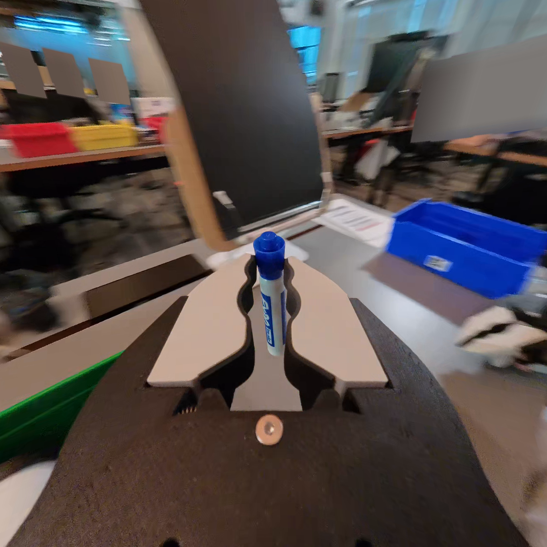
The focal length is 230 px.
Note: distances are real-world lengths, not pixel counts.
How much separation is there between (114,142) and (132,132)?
0.127m

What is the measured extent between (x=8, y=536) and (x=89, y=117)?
2698 mm

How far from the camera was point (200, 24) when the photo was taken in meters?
0.353

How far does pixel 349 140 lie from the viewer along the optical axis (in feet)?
8.353

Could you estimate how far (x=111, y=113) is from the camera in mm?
1891

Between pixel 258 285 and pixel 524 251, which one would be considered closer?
pixel 258 285

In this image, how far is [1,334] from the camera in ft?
1.345

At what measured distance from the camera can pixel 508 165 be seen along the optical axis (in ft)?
4.413

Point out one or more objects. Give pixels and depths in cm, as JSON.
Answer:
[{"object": "monitor", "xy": [236, 118], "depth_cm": 39.2}, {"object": "grey table", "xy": [399, 325], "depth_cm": 44.7}, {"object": "blue bin", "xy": [464, 248], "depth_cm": 49.5}, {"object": "marker", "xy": [271, 296], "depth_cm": 15.4}]

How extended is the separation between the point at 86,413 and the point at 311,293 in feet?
0.255

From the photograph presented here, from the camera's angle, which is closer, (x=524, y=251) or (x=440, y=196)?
(x=524, y=251)

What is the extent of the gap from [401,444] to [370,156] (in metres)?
3.705

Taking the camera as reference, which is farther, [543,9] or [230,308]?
[543,9]

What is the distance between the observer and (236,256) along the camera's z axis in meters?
0.601

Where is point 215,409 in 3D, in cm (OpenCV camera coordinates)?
(-1.4, 3.4, 5.7)

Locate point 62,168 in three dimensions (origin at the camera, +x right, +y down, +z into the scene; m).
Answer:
(-1.258, -0.626, 1.369)

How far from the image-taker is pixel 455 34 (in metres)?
4.867

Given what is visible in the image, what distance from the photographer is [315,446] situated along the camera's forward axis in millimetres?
47
